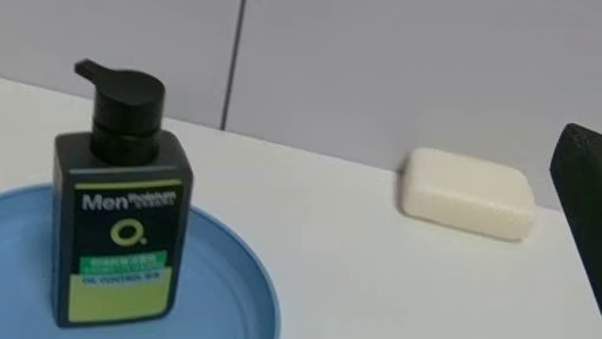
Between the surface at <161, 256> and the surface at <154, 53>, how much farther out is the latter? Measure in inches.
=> 7.7
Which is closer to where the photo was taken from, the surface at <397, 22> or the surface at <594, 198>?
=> surface at <594, 198>
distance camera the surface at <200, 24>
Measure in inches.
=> 22.0
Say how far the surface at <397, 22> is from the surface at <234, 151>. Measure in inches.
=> 6.0
